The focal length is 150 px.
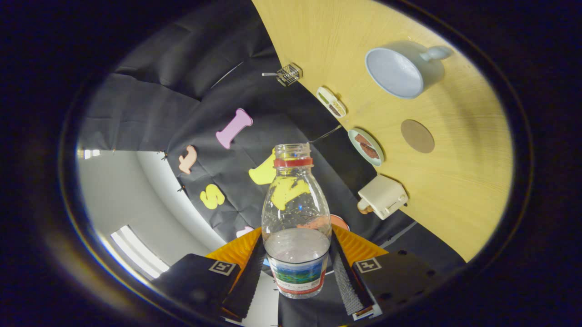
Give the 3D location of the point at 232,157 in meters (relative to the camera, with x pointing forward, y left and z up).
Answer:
(0.913, 0.412, 0.086)

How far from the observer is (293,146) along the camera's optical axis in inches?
4.31

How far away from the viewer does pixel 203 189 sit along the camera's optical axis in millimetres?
1042

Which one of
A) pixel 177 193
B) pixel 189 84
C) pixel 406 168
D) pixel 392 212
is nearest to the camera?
pixel 406 168

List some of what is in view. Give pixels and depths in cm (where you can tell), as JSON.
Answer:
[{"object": "wire basket", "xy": [289, 74]}, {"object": "small oval dish", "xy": [331, 102], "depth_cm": 54.2}, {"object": "round plate", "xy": [366, 146], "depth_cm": 53.1}, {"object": "round brown coaster", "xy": [417, 136], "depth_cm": 25.8}, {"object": "wooden table", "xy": [459, 190]}, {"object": "light blue cup", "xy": [400, 70]}]

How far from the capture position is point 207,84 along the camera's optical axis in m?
0.75

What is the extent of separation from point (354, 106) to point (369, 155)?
9.38 inches

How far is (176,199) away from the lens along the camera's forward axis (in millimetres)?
1319

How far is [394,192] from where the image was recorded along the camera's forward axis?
48.3 cm

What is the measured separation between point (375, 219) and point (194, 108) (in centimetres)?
159.1

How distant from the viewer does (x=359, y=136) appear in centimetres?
52.5

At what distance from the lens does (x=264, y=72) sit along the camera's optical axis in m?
0.74

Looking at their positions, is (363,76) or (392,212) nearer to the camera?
(363,76)

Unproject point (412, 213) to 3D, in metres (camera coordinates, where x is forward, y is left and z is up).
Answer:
(0.601, -0.651, -0.284)

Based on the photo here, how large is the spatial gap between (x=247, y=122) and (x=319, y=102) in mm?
448

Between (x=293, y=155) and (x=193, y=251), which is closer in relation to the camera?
(x=293, y=155)

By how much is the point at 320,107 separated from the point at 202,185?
108.5cm

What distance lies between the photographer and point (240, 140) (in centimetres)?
87.2
